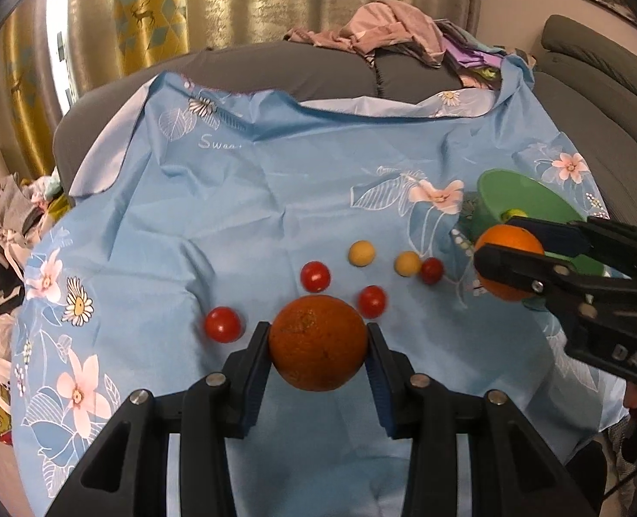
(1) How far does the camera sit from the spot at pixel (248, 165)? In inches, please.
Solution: 15.0 in
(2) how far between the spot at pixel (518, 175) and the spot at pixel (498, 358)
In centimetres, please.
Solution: 26.6 cm
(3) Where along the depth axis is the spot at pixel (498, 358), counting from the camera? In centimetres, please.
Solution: 18.6 cm
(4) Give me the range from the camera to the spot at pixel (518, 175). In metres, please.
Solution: 0.290 m
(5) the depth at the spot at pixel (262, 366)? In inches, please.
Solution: 3.6 in
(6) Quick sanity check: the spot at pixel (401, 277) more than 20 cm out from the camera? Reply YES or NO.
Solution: YES
